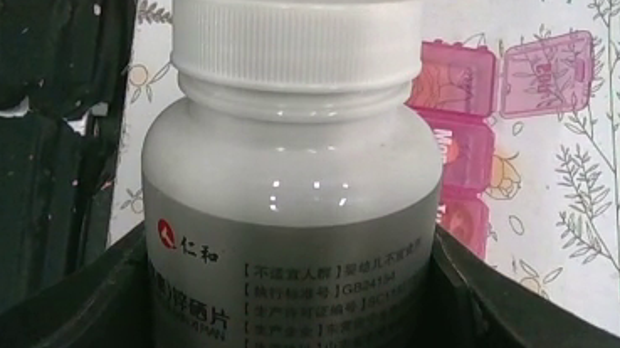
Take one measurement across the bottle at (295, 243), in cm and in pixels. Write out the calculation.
Real size ≈ 4.6 cm
Opposite edges: (147, 243), (432, 243)
Size in the image = 432 - 147 = 285 px
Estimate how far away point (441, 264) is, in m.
0.113
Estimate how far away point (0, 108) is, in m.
0.264
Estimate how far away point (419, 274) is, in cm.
10.9
